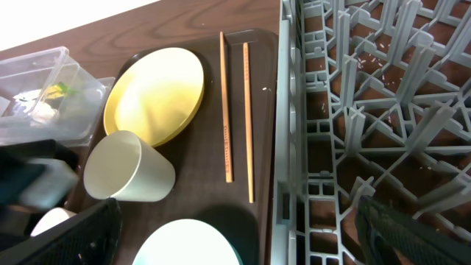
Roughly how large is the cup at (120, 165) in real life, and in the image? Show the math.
Physical size ≈ 9.6 cm
Edges: (86, 163), (173, 168)
Apparent size = √((173 - 86)² + (168 - 163)²) = 87 px
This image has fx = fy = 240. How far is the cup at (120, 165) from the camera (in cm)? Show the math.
Depth = focal length · physical size / apparent size = 240 · 9.6 / 87 = 26.5 cm
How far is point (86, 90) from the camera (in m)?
0.413
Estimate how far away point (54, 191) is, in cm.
21.4
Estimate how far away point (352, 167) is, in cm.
23.6
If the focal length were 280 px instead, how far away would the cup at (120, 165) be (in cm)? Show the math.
Depth = focal length · physical size / apparent size = 280 · 9.6 / 87 = 30.9 cm
